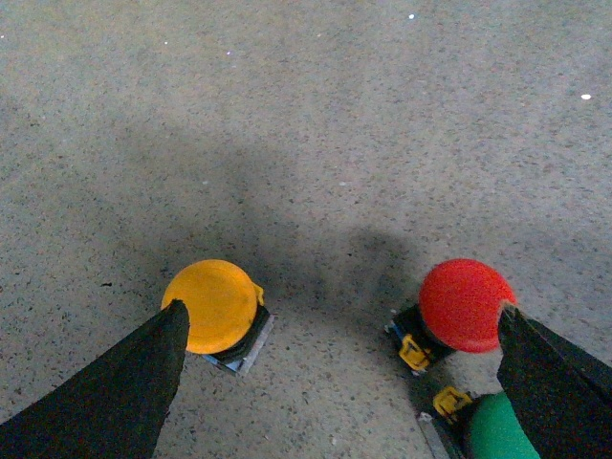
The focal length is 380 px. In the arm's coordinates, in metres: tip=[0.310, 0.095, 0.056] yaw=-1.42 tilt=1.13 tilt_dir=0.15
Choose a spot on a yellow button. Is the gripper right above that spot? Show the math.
Yellow button: at (214, 307)
Where the gripper would land: (317, 405)
Gap right in the picture ≈ -0.043 m
Gap up in the picture ≈ 0.021 m
Picture right, in the arm's axes = (cos(yaw), sin(yaw)) = (cos(-1.42), sin(-1.42)) = (0.150, -0.989)
Picture up, in the arm's axes = (-sin(yaw), cos(yaw)) = (0.989, 0.150)
Move = gap right · picture right + gap up · picture up = -0.043 · (0.150, -0.989) + 0.021 · (0.989, 0.150) = (0.014, 0.046) m
Goal = tip + move = (0.310, 0.095) + (0.014, 0.046) = (0.324, 0.141) m
Distance to move = √(0.014² + 0.046²) = 0.048 m
Lined up (within 0.02 m)? 0.048 ≥ 0.02, so no
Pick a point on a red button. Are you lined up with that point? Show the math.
Red button: at (464, 304)
Where the gripper would land: (317, 405)
Gap right in the picture ≈ 0.053 m
Gap up in the picture ≈ 0.021 m
Picture right, in the arm's axes = (cos(yaw), sin(yaw)) = (cos(-1.42), sin(-1.42)) = (0.150, -0.989)
Picture up, in the arm's axes = (-sin(yaw), cos(yaw)) = (0.989, 0.150)
Move = gap right · picture right + gap up · picture up = 0.053 · (0.150, -0.989) + 0.021 · (0.989, 0.150) = (0.029, -0.049) m
Goal = tip + move = (0.310, 0.095) + (0.029, -0.049) = (0.339, 0.046) m
Distance to move = √(0.029² + (-0.049)²) = 0.057 m
Lined up (within 0.02 m)? 0.057 ≥ 0.02, so no
